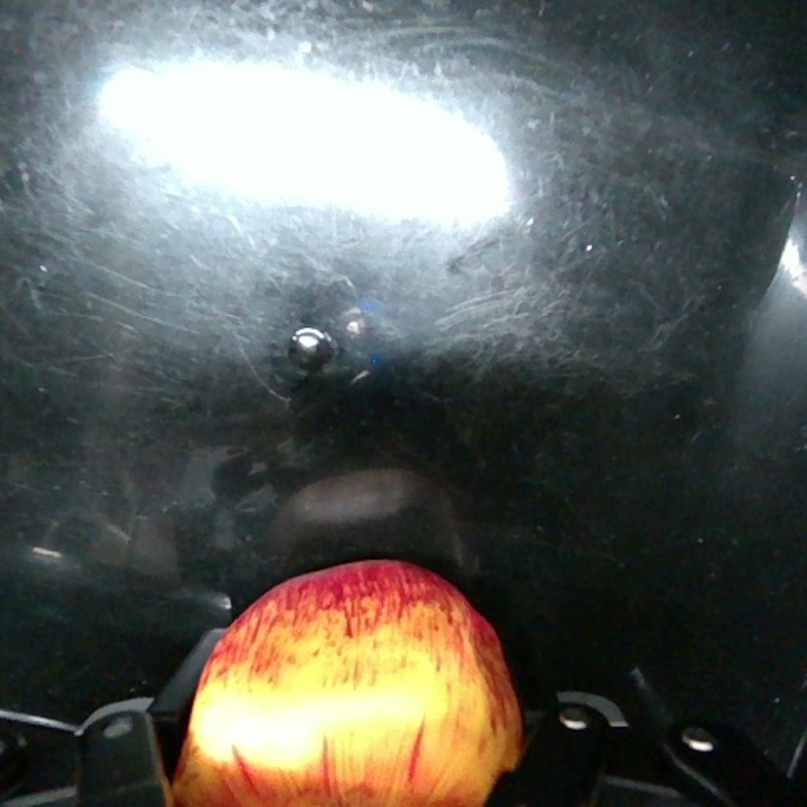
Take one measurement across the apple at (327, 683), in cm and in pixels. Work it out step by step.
True size: about 5.6 cm
Endpoints: (200, 683), (511, 683)
Size in pixels = 511 - 200 = 311 px
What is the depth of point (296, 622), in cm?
11.9
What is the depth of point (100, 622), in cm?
16.0
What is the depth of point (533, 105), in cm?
14.0
